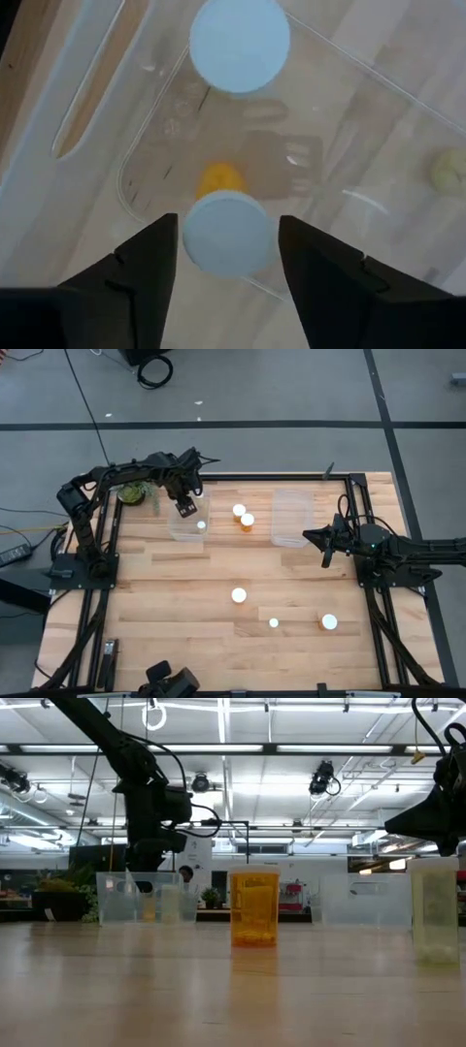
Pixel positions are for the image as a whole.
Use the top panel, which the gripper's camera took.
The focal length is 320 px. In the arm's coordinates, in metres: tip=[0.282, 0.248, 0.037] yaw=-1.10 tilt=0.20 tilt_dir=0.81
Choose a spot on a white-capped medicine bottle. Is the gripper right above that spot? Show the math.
White-capped medicine bottle: at (228, 233)
Where the gripper would land: (235, 232)
Gap right in the image ≈ -0.003 m
Gap up in the image ≈ 0.007 m
Image right, in the arm's axes = (cos(yaw), sin(yaw)) = (cos(-1.10), sin(-1.10)) = (0.454, -0.891)
Image up, in the arm's axes = (-sin(yaw), cos(yaw)) = (0.891, 0.454)
Move = gap right × image right + gap up × image up = -0.003 × (0.454, -0.891) + 0.007 × (0.891, 0.454) = (0.005, 0.006) m
Goal = tip + move = (0.282, 0.248) + (0.005, 0.006) = (0.287, 0.254) m
Distance to move = √(0.005² + 0.006²) = 0.008 m
Lined up (within 0.02 m)? 0.008 < 0.02, so yes
